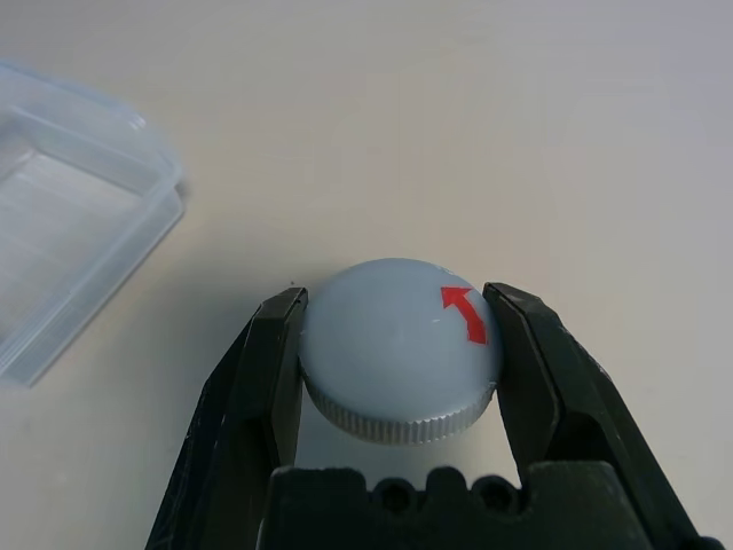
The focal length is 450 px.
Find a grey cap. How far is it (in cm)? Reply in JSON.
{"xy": [401, 350], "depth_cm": 10.3}
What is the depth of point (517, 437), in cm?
9.7
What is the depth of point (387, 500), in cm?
6.4
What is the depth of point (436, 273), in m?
0.118
